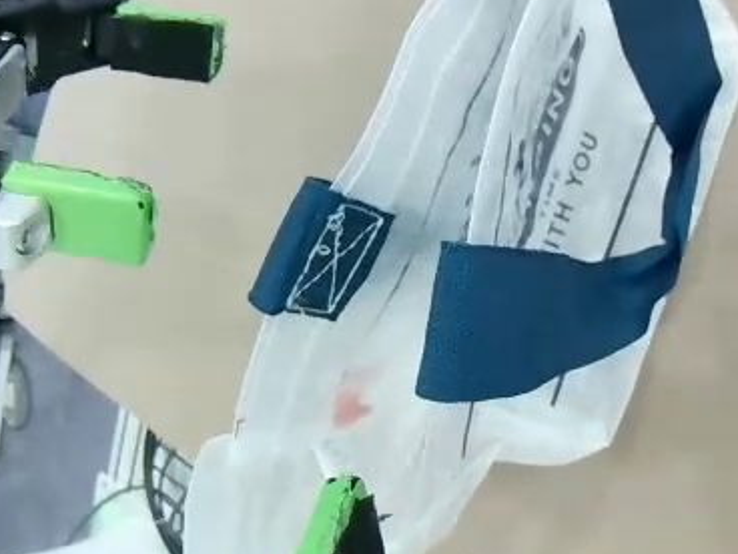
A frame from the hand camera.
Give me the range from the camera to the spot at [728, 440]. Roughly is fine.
I'd say 35 cm.
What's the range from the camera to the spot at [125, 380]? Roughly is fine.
The spot at [125, 380] sits about 62 cm away.
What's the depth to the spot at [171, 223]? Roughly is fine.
61 cm.
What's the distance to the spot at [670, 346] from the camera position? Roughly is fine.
I'd say 38 cm.
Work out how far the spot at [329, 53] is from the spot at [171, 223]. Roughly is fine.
That's roughly 20 cm.
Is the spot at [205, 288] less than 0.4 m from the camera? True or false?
False
